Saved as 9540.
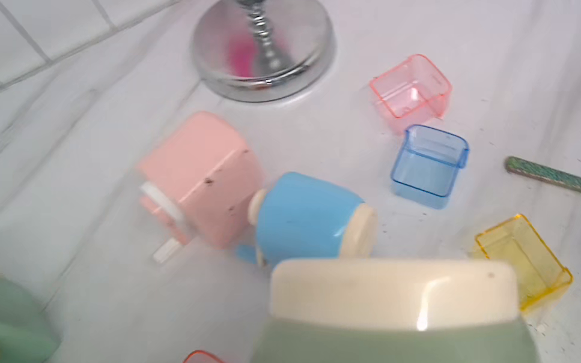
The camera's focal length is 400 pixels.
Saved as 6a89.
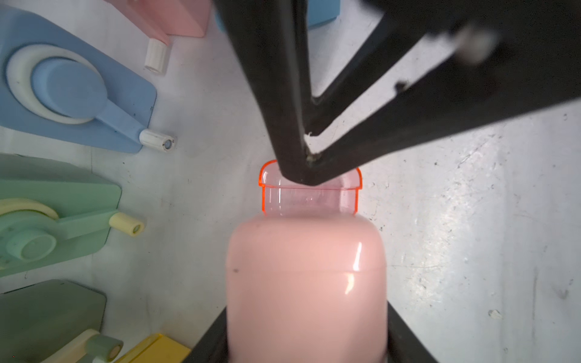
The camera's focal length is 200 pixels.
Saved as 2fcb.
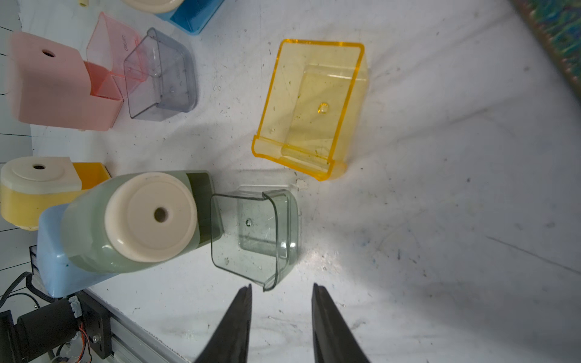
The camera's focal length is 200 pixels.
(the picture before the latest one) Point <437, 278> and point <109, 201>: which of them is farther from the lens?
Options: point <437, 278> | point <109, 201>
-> point <109, 201>
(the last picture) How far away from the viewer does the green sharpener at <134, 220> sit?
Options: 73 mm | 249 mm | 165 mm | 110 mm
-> 110 mm
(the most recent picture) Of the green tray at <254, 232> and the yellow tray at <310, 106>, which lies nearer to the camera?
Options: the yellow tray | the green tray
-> the yellow tray
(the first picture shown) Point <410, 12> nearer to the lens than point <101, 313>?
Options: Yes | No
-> No
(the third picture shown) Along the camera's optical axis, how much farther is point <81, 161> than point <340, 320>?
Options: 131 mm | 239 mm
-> 239 mm
